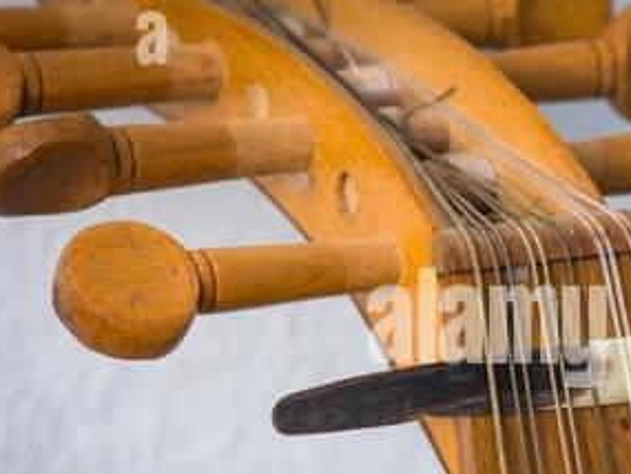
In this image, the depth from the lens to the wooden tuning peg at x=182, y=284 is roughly fifty-four centimetres.
